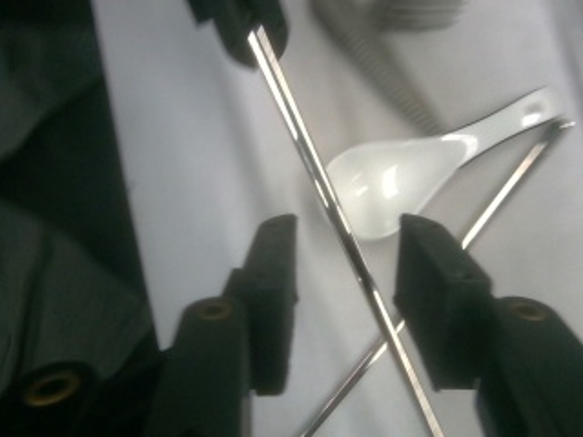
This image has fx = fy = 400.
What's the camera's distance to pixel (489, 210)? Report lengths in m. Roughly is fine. roughly 0.19 metres
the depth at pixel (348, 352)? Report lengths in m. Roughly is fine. roughly 0.18 metres
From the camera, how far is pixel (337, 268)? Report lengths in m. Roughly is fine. roughly 0.19 metres
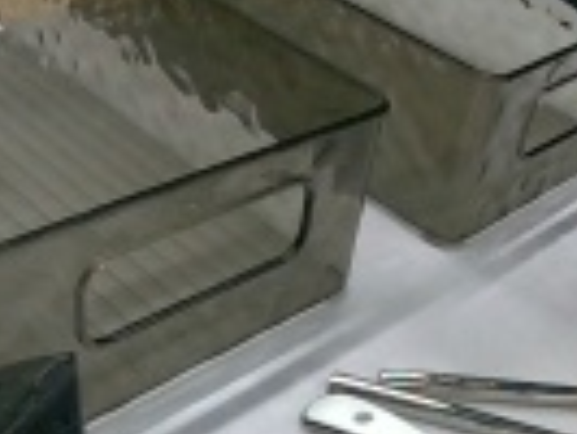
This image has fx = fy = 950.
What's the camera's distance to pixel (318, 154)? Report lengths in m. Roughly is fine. roughly 0.29 metres
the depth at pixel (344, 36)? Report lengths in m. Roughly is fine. roughly 0.38 metres
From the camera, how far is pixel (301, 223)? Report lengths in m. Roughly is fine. roughly 0.31 metres
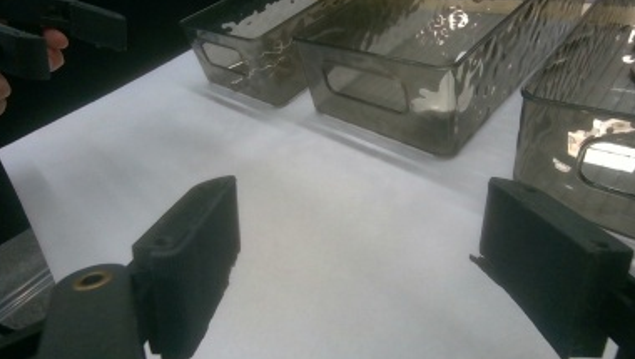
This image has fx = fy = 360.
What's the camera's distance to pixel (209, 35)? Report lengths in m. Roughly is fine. roughly 0.38 metres
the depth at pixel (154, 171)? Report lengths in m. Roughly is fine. roughly 0.35 metres
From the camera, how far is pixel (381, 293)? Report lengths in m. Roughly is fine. roughly 0.21 metres
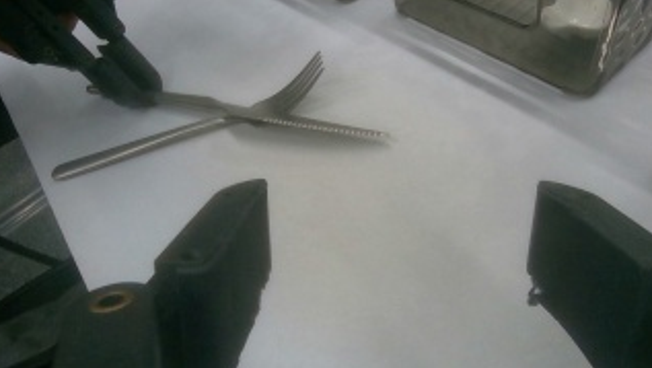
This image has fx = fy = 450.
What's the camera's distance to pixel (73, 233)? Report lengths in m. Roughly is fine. roughly 0.27 metres
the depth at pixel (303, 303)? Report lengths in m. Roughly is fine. roughly 0.20 metres
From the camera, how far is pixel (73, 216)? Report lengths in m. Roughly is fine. roughly 0.28 metres
